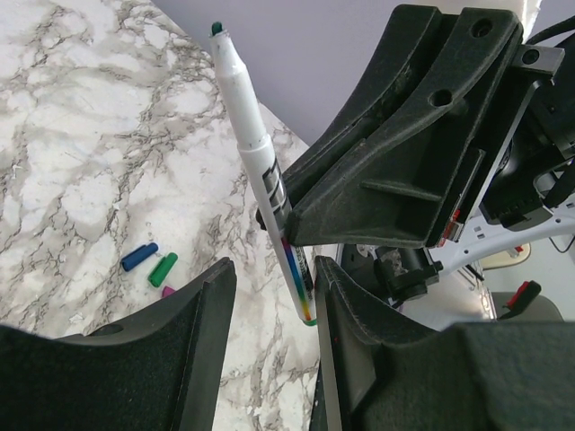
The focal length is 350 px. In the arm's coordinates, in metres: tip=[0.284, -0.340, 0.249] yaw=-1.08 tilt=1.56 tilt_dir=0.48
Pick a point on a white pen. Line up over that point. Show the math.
White pen: at (234, 83)
Spot straight below the gripper: (273, 263)
Error right in the image ≈ -0.058 m
Error up in the image ≈ -0.002 m
Image right, in the arm's axes = (cos(yaw), sin(yaw)) = (cos(-1.08), sin(-1.08)) = (0.471, -0.882)
Image up, in the arm's axes = (-sin(yaw), cos(yaw)) = (0.882, 0.471)
Move = error right × image right + error up × image up = -0.058 × (0.471, -0.882) + (-0.002) × (0.882, 0.471) = (-0.029, 0.050) m
Goal = tip + move = (0.284, -0.340) + (-0.029, 0.050) = (0.255, -0.290) m
Distance to move = √((-0.029)² + 0.050²) = 0.058 m
Lined up already (within 0.02 m)? 0.058 ≥ 0.02, so no
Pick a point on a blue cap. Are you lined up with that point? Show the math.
Blue cap: at (130, 260)
Spot straight below the gripper: (273, 263)
Error right in the image ≈ -0.011 m
Error up in the image ≈ 0.107 m
Image right, in the arm's axes = (cos(yaw), sin(yaw)) = (cos(-1.08), sin(-1.08)) = (0.471, -0.882)
Image up, in the arm's axes = (-sin(yaw), cos(yaw)) = (0.882, 0.471)
Move = error right × image right + error up × image up = -0.011 × (0.471, -0.882) + 0.107 × (0.882, 0.471) = (0.089, 0.060) m
Goal = tip + move = (0.284, -0.340) + (0.089, 0.060) = (0.373, -0.280) m
Distance to move = √(0.089² + 0.060²) = 0.107 m
Lined up (within 0.02 m)? 0.107 ≥ 0.02, so no
